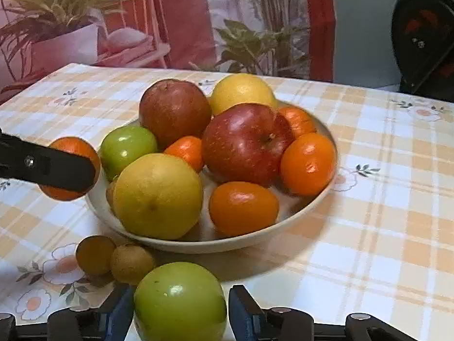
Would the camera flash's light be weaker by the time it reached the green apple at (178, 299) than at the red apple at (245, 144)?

no

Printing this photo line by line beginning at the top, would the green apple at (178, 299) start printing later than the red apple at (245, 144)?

yes

